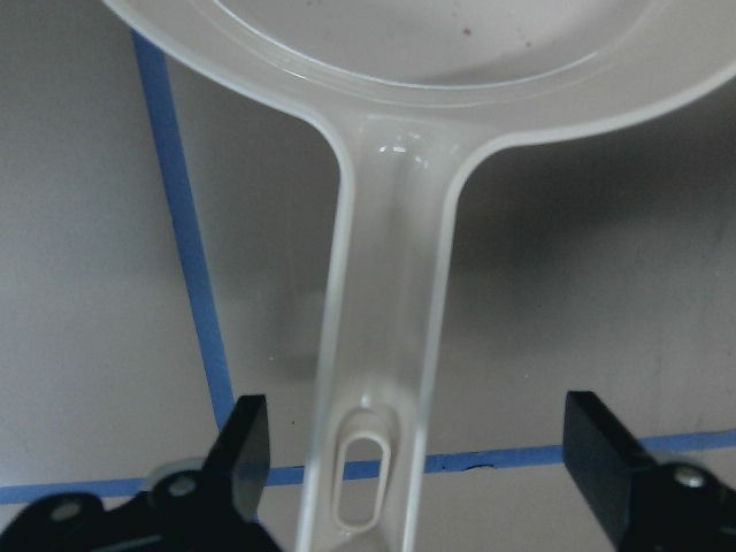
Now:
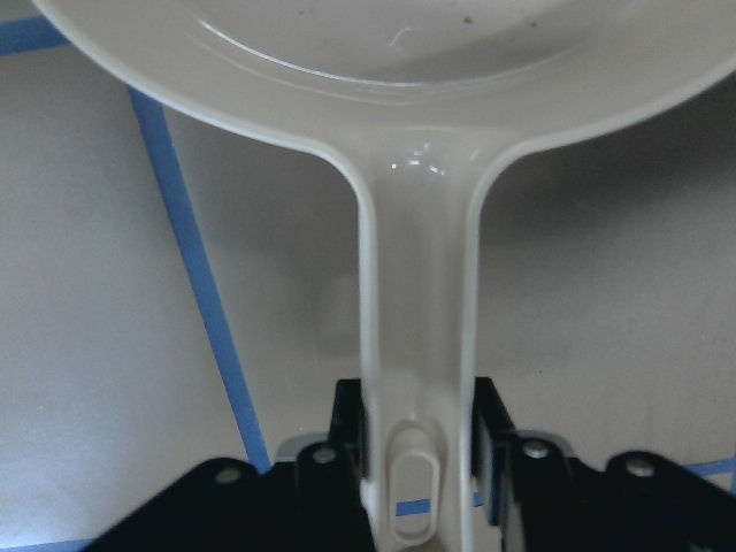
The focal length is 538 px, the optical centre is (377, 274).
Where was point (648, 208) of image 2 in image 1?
[672, 119]
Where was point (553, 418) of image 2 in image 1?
[563, 365]
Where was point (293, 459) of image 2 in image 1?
on the gripper
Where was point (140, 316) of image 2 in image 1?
[118, 211]
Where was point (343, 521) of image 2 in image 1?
on the gripper
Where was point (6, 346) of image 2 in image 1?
out of view
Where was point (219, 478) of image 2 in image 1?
on the gripper
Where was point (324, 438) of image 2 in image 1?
on the gripper
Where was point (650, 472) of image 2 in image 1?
on the gripper
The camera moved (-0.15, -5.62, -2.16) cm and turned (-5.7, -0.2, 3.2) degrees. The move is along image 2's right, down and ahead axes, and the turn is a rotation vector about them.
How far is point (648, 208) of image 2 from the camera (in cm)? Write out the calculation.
Match in image 1: (672, 119)
Lens distortion: small
With the camera's turn undone = (672, 119) rotated by (5.7, 0.2, -3.2) degrees = (674, 42)
Disparity in y = 42 - 208 = -166 px
Pixels from centre = 42 - 274 = -232 px
Depth = (focal length * move down - pixels from centre * move ahead) / disparity = (538 * (-5.62) - (-232) * (-2.16)) / (-166) = (-3023.56 - 501.12) / (-166) = -3524.68 / (-166) = 21.2 cm
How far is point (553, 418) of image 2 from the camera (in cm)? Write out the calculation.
Match in image 1: (563, 365)
Lens distortion: small
With the camera's turn undone = (563, 365) rotated by (5.7, 0.2, -3.2) degrees = (566, 300)
Disparity in y = 300 - 418 = -118 px
Pixels from centre = 300 - 274 = 26 px
Depth = (focal length * move down - pixels from centre * move ahead) / disparity = (538 * (-5.62) - 26 * (-2.16)) / (-118) = (-3023.56 - (-56.16)) / (-118) = -2967.4 / (-118) = 25.1 cm
